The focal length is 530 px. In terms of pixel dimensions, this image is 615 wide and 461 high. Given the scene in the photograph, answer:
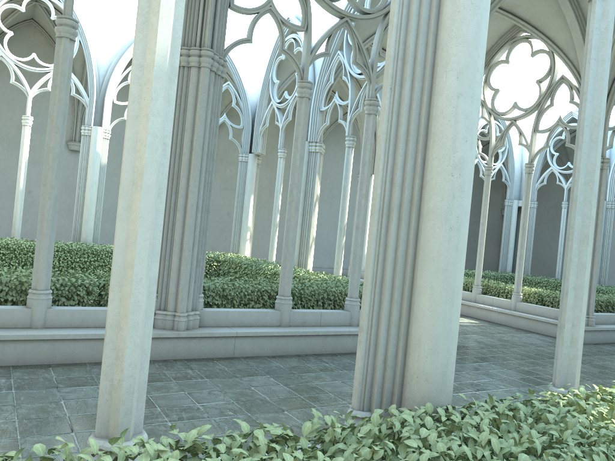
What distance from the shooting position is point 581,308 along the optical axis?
13.2 ft

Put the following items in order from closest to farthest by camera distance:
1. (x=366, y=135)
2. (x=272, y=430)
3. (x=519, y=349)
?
1. (x=272, y=430)
2. (x=366, y=135)
3. (x=519, y=349)

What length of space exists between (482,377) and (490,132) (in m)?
8.85

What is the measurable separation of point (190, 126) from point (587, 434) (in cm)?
572

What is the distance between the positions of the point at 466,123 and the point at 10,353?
548 cm

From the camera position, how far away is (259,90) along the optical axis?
17437mm

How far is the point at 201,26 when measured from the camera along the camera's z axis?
708cm

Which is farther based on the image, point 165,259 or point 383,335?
point 165,259

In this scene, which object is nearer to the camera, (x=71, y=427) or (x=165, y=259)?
(x=71, y=427)

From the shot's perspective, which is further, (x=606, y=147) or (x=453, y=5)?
(x=606, y=147)

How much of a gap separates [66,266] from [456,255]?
12423 millimetres

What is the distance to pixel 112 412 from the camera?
2.35m

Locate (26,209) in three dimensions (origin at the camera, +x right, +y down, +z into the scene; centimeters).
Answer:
(-921, -70, 1742)

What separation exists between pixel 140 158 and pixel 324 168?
68.9ft

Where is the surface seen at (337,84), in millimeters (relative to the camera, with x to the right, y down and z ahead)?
(1066, -5222, 19098)

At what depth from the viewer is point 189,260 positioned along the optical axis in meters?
6.98

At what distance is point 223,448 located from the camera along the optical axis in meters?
2.09

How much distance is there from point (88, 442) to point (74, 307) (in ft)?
15.5

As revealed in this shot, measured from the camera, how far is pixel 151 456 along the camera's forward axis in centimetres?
201

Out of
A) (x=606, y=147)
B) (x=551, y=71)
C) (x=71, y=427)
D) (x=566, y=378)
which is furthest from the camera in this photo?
(x=551, y=71)

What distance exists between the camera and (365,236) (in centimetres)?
1890

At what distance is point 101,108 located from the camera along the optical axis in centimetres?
1465

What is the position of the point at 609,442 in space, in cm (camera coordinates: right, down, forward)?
(170, 119, 299)
